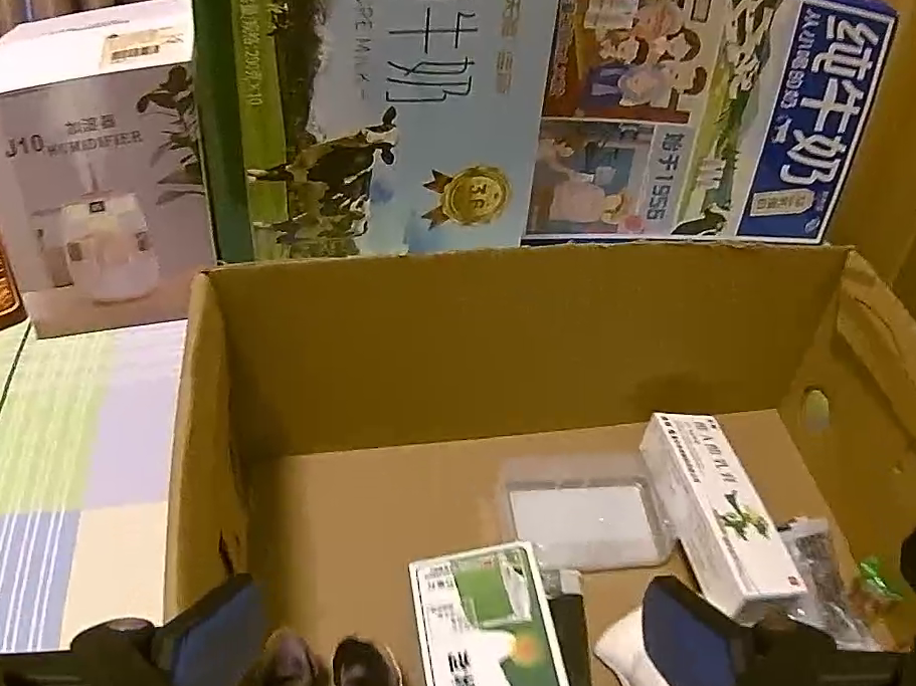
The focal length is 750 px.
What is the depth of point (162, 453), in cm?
39.2
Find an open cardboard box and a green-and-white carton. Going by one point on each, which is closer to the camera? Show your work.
Open cardboard box: at (515, 329), depth ≈ 35.4 cm
Green-and-white carton: at (499, 653), depth ≈ 29.1 cm
Comparison: 29.1 < 35.4
Closer: green-and-white carton
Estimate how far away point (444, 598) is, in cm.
30.9
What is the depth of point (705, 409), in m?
0.431
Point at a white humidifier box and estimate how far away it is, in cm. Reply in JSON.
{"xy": [93, 169], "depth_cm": 36.8}
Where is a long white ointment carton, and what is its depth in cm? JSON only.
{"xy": [722, 522], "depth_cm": 33.5}
